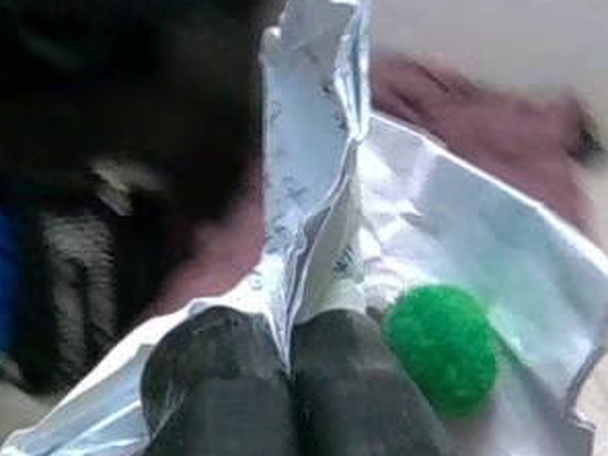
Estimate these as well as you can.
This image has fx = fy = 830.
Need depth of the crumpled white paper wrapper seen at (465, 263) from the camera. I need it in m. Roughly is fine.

0.12m

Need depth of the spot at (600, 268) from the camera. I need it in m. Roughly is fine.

0.11m

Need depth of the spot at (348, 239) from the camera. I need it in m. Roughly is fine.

0.11m

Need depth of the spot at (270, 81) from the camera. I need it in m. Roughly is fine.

0.13m

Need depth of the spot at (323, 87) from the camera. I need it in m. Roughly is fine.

0.12m

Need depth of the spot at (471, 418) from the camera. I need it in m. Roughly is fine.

0.12m

